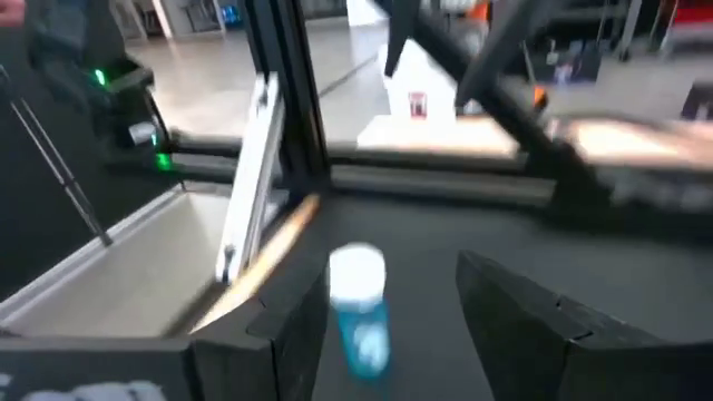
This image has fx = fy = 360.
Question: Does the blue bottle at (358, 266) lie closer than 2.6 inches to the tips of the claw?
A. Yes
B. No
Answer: A

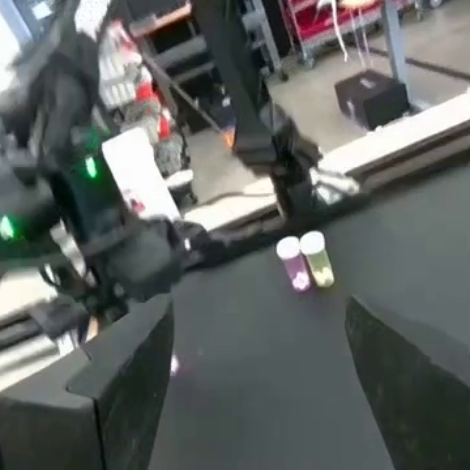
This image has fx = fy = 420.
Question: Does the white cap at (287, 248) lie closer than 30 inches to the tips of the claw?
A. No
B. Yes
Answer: B

